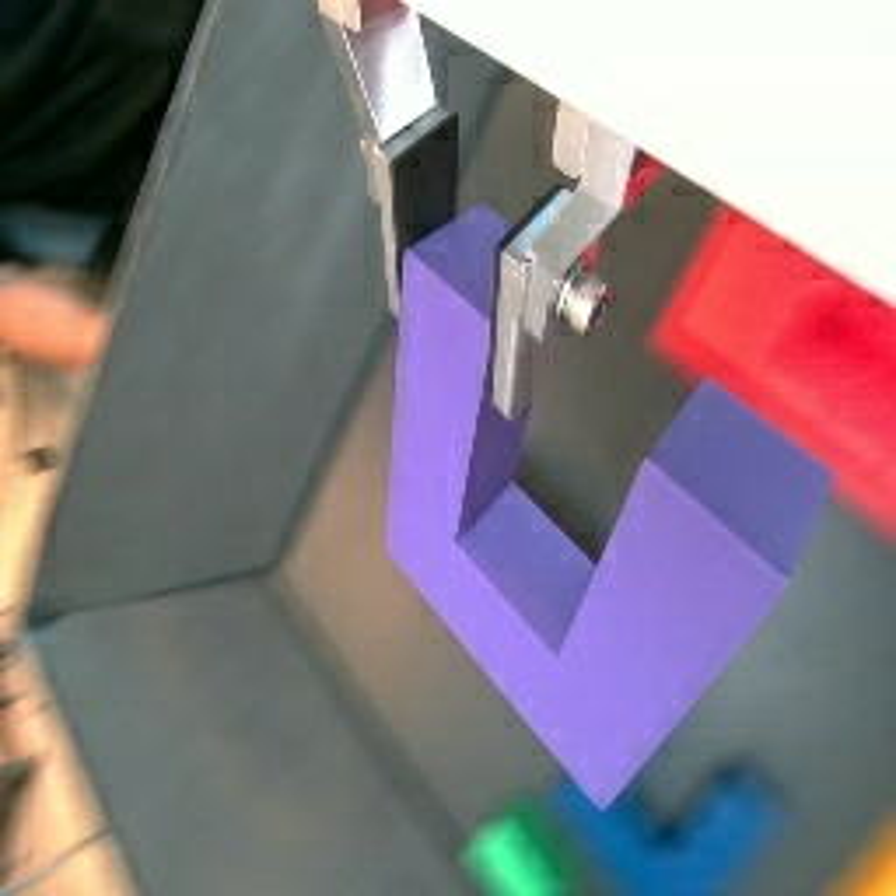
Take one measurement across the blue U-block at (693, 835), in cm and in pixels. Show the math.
Real span ≈ 13.0 cm
Opposite edges: (577, 840), (779, 832)
Apparent span = √((779 − 577)² + (840 − 832)²) = 202 px
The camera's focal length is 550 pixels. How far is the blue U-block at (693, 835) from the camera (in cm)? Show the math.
Distance = focal length × real span / apparent span = 550 × 13.0 / 202 = 35.4 cm
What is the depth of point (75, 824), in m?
0.841
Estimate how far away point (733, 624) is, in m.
0.108
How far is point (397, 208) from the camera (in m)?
0.135
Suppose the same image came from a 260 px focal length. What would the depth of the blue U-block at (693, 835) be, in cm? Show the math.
Distance = focal length × real span / apparent span = 260 × 13.0 / 202 = 16.7 cm
